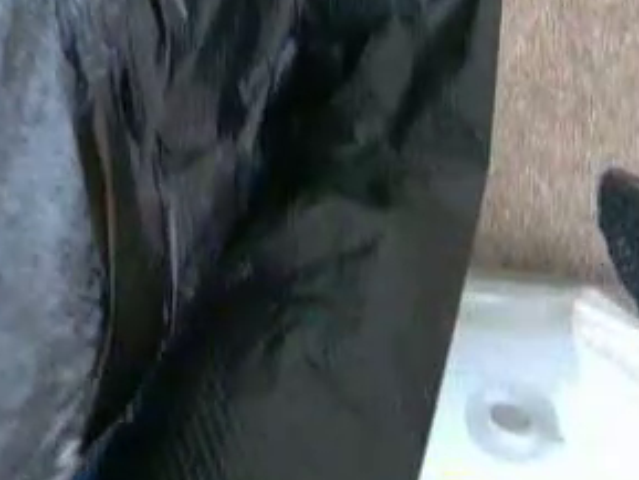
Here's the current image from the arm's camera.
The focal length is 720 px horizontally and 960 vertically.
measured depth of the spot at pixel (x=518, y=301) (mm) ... 385
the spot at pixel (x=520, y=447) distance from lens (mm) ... 304
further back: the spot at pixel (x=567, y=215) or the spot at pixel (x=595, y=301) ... spot at pixel (x=567, y=215)
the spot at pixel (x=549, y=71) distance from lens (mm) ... 441
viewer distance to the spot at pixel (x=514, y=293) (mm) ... 397
